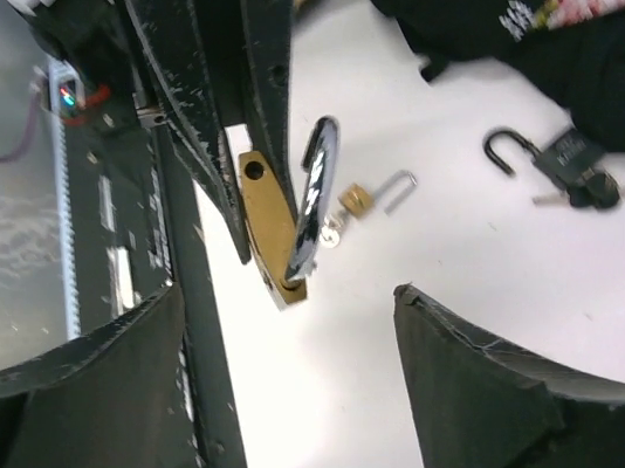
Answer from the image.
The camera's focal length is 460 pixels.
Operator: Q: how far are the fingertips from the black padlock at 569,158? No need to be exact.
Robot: 17 inches in a straight line.
